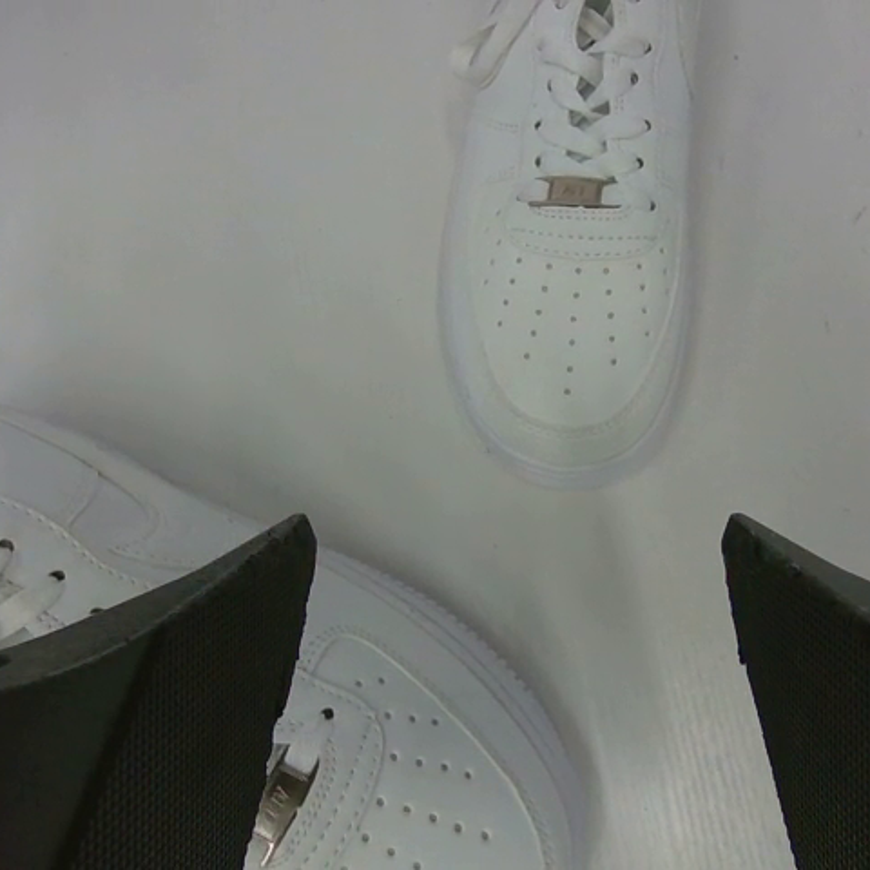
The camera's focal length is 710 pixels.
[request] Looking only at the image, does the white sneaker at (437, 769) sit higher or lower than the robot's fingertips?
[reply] The white sneaker at (437, 769) is lower in the image.
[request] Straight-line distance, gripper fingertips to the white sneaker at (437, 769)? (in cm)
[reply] Distance is 8.8 cm.
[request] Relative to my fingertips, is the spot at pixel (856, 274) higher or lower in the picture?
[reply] In the picture, the spot at pixel (856, 274) appears higher than the fingertips.
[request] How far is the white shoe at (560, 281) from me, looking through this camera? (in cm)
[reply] Estimated at 23.2 cm.
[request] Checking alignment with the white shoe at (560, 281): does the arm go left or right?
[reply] From what I can see, right.
